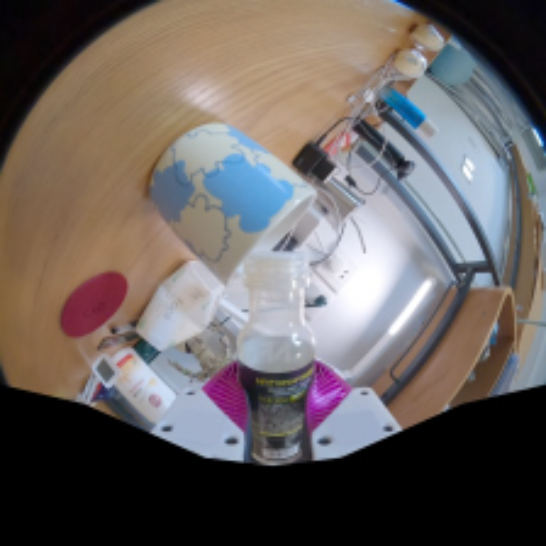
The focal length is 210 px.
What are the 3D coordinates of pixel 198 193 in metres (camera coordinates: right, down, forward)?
(-0.037, -0.038, 0.093)

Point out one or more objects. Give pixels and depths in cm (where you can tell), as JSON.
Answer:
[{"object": "wooden table", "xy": [171, 98]}, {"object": "round red coaster-like disc", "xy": [96, 303], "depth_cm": 13.5}, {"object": "clear plastic water bottle", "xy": [279, 366]}]

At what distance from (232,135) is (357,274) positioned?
0.468 m

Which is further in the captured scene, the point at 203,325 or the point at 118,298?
the point at 203,325

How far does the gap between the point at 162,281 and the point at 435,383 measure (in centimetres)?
54.3

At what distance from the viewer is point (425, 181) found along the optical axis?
467 mm

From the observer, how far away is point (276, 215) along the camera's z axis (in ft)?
0.299

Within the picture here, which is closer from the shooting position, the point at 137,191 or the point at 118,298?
the point at 137,191

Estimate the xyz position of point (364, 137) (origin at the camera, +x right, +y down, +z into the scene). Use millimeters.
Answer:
(182, -271, 338)

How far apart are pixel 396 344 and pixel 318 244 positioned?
14.13 inches

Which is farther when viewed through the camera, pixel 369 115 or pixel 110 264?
pixel 369 115

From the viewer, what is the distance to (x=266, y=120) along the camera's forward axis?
0.152 m

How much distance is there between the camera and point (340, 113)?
0.823 feet

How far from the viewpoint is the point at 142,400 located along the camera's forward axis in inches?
9.35

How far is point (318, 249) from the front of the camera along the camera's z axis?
1.621 ft

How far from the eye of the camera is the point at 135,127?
66 mm

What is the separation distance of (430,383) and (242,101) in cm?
55.1

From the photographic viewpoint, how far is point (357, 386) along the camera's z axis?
493mm
